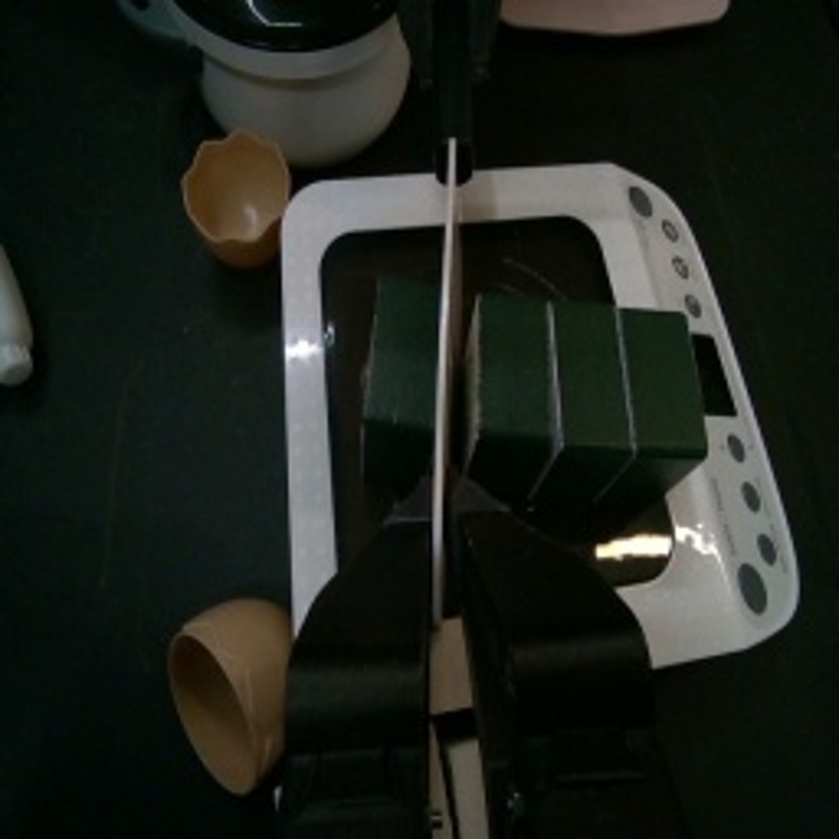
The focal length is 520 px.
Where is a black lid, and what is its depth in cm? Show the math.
Position in the image: (260, 27)
Edge pixels: (204, 26), (375, 26)
Span in the image = 375 − 204 = 171 px
Actual span ≈ 6.1 cm
Distance = focal length × actual span / span in the image = 520 × 6.1 / 171 = 18.5 cm
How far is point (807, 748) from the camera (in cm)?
17.9
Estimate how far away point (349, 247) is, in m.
0.203
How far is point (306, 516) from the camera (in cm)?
17.0
